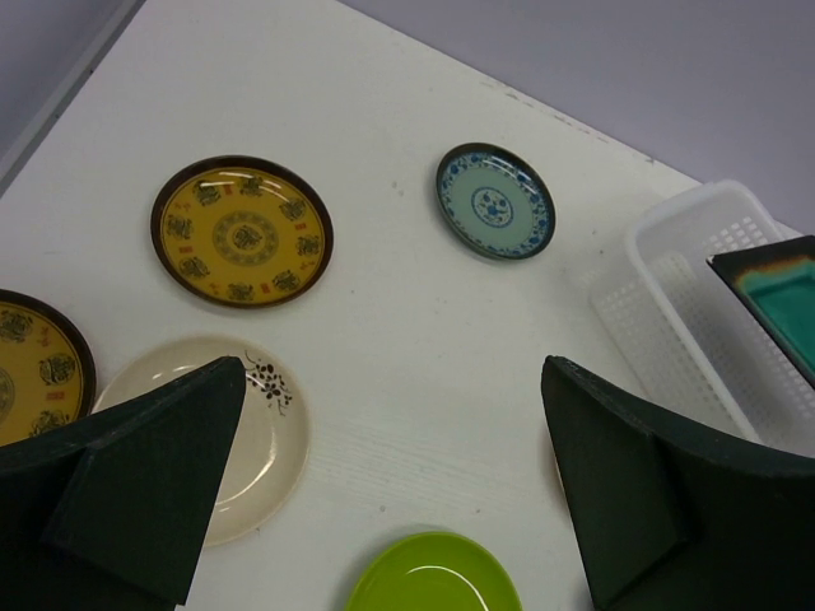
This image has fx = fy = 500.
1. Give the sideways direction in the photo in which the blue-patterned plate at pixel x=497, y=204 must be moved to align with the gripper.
left
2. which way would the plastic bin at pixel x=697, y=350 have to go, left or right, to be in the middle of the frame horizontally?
left
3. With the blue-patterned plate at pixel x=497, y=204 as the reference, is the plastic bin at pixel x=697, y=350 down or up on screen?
down
